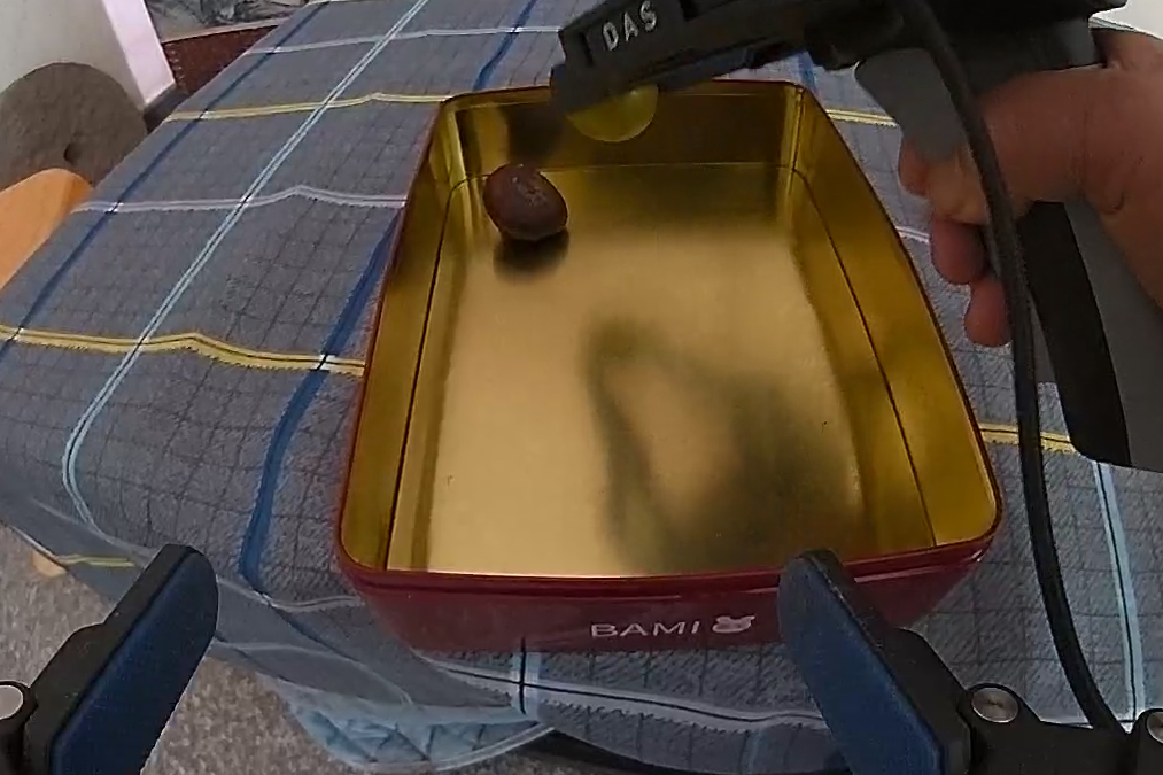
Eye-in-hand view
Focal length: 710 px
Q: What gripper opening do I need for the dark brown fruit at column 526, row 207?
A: 3.1 centimetres
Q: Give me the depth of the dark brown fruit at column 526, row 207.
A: 29.5 centimetres
